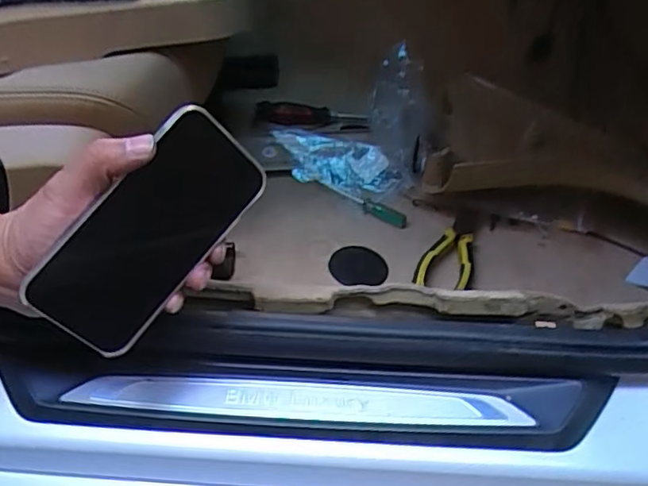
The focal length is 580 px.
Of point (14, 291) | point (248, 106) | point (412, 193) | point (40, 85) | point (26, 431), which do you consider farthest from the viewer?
point (248, 106)

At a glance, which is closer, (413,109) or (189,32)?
(189,32)

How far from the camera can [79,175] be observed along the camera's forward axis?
1.087 ft

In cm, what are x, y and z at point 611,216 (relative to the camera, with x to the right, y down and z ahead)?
(33.0, -3.1, 66.3)

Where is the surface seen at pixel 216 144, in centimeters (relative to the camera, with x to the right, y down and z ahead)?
(-7.0, -6.4, 37.6)

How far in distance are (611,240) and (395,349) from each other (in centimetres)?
39.2

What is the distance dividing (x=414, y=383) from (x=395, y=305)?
0.074 m

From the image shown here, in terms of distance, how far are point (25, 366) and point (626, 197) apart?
62.2 centimetres

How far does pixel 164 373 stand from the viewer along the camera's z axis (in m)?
0.424

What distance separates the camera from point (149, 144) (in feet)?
1.096

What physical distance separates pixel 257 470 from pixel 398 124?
50.6cm

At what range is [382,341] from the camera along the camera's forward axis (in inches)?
16.39

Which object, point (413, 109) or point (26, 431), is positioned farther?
point (413, 109)

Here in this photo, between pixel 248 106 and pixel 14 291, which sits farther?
pixel 248 106

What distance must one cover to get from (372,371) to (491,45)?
833 mm

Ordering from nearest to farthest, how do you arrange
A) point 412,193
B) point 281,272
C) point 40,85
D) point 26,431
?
point 26,431 → point 40,85 → point 281,272 → point 412,193

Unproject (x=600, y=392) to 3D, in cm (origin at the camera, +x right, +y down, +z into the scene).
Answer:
(20.3, 11.0, 42.2)

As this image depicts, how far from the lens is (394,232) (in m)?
0.664

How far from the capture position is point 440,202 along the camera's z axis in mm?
684

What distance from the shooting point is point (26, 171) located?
0.494 metres

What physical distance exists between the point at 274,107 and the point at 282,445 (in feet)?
1.763

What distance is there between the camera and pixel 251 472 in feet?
1.326

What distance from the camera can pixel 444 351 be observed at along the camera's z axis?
1.377ft
